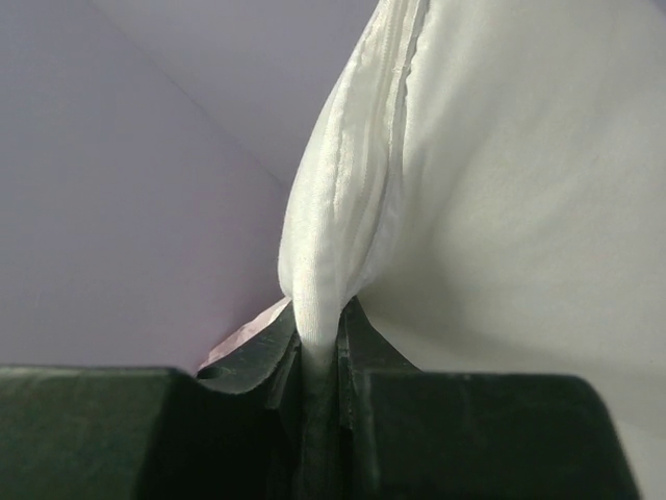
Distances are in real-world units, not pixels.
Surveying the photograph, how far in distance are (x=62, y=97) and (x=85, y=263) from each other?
0.267 metres

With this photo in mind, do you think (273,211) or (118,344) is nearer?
(118,344)

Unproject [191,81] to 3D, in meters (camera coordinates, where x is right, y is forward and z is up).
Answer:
(-0.286, 0.779, 0.318)

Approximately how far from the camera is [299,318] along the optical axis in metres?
0.107

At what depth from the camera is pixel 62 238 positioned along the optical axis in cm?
64.4

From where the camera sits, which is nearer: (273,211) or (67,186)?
(67,186)

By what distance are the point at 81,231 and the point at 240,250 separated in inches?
12.14

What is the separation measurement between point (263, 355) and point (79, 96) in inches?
30.00

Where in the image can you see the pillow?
(520, 188)

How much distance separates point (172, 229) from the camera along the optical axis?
78.0 centimetres

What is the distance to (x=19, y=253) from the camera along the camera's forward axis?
60.0 cm

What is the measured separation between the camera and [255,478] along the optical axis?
0.215 feet

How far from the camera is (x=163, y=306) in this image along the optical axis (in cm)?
76.6

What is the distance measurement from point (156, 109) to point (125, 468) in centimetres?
84.3

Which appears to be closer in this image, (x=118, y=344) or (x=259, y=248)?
(x=118, y=344)

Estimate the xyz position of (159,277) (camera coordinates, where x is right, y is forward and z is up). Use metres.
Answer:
(-0.339, 0.760, -0.055)

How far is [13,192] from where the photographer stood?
59.6 centimetres

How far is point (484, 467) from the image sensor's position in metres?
0.029
